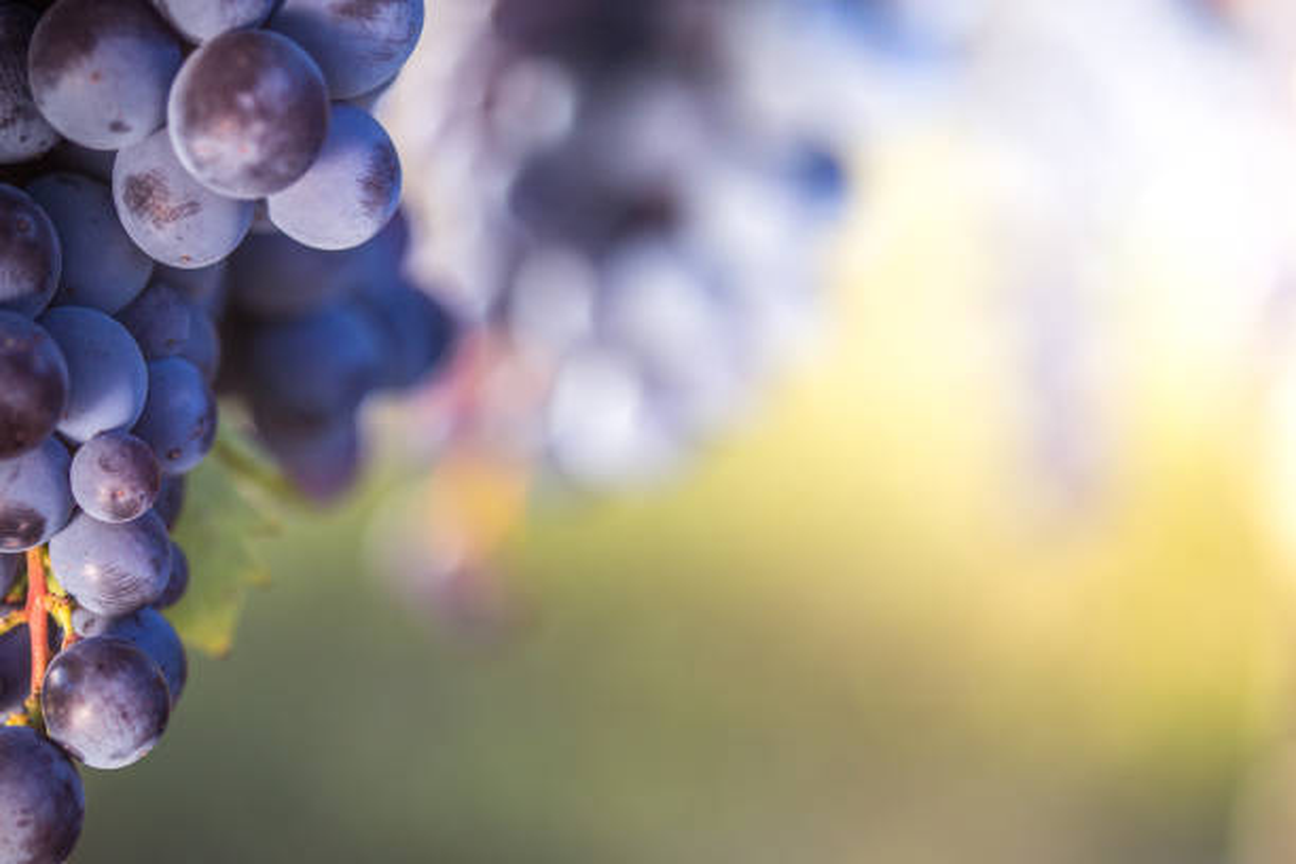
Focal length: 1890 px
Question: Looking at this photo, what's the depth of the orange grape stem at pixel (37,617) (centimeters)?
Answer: 18.8 cm

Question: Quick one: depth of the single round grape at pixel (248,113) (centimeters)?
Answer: 17.3 cm

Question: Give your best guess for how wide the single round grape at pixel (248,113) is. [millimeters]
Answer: 15 mm

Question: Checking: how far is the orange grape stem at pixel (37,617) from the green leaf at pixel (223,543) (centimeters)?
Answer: 4.4 cm

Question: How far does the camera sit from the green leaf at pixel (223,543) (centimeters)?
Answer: 23.0 cm

